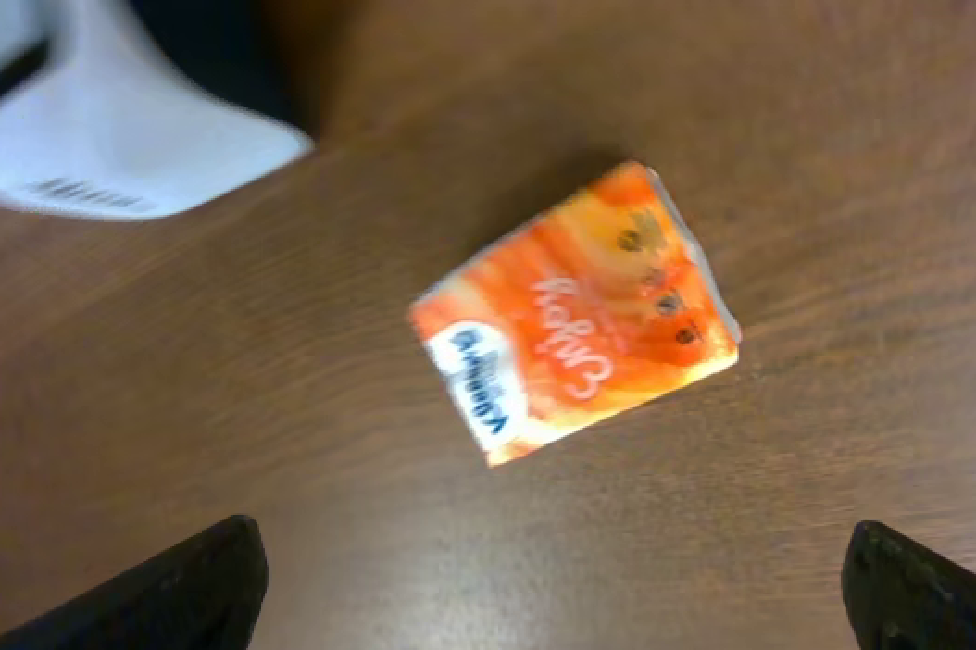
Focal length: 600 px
State the distance between the gripper fingertips and the orange packet.
approximately 2.6 inches
